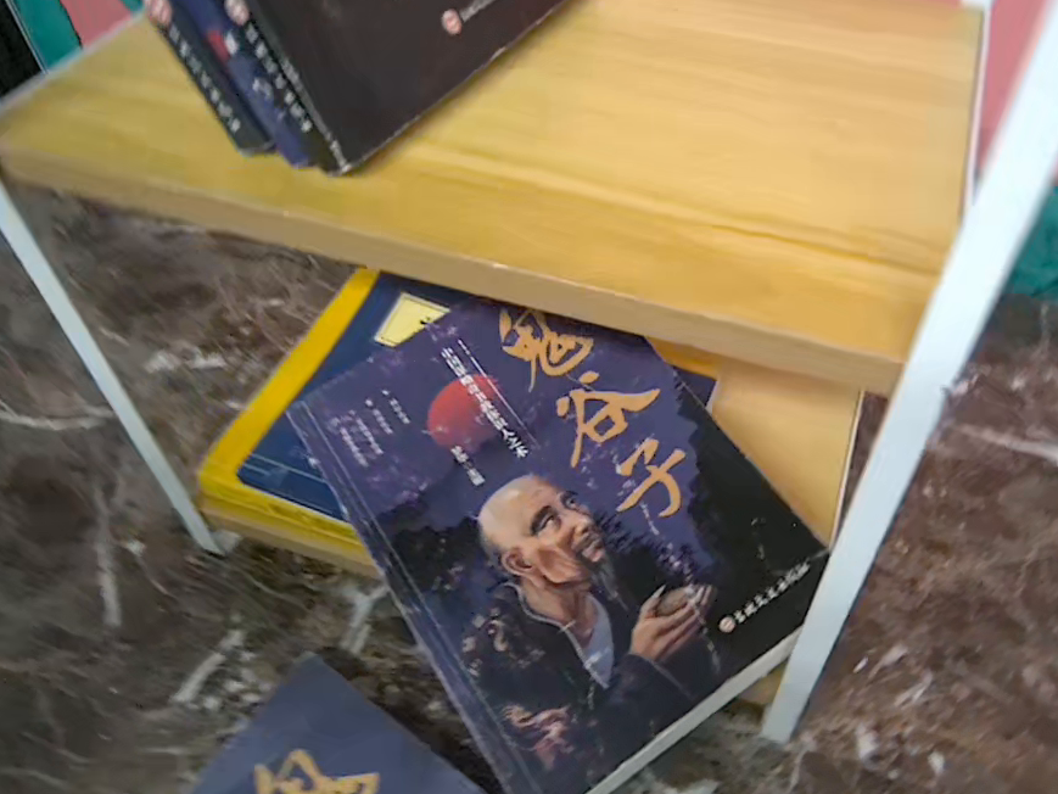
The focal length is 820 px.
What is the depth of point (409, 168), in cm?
24.4
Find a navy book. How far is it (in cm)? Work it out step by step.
Pixel: (600, 568)
Endpoints: (409, 624), (726, 438)
Size in the image = √((726 - 409)² + (624 - 438)²) = 368 px
Actual size ≈ 14.7 cm
Distance from the camera = focal length × actual size / size in the image = 820 × 14.7 / 368 = 32.8 cm
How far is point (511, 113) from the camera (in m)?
0.27
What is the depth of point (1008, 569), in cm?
41.7
